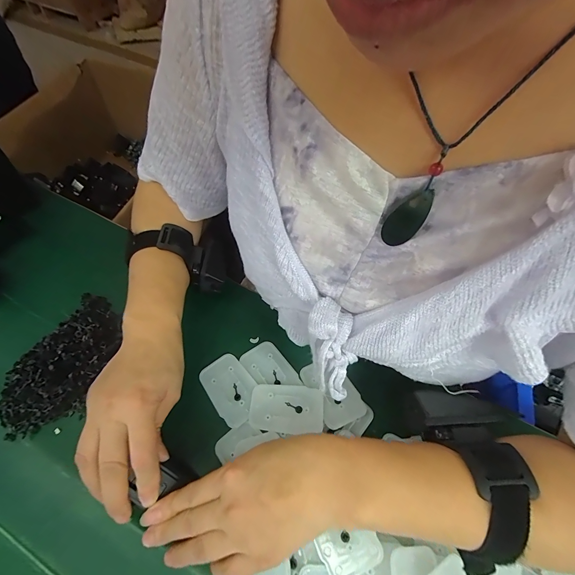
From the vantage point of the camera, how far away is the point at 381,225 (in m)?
0.172

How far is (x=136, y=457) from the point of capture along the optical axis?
8.03 inches

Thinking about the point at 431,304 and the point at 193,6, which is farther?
the point at 193,6

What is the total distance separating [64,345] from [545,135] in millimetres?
393

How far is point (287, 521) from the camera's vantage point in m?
0.176

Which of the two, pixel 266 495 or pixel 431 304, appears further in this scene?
pixel 266 495

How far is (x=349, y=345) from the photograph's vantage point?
0.632 feet

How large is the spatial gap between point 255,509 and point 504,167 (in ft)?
0.752

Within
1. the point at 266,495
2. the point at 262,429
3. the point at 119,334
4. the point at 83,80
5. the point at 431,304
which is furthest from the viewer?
the point at 83,80

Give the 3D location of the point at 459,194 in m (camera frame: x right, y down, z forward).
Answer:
(0.084, -0.045, 0.151)

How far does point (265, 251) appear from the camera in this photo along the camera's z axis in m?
0.216

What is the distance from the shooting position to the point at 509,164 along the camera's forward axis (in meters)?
0.136

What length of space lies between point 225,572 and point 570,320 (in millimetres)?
255

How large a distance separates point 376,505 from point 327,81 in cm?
24.3

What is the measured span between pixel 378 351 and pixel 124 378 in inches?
7.58

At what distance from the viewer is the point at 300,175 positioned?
0.615 ft

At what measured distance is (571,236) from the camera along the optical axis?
124mm

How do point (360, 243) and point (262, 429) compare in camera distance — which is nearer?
point (360, 243)

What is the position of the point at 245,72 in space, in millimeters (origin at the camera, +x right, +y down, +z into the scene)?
(-24, -122, 177)

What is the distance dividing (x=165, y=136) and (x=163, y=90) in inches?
1.41

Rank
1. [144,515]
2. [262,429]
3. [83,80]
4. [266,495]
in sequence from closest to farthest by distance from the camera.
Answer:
1. [266,495]
2. [144,515]
3. [262,429]
4. [83,80]

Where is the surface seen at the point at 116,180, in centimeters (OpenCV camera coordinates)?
(-47.6, -29.4, 83.3)

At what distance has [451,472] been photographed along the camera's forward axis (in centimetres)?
18.2
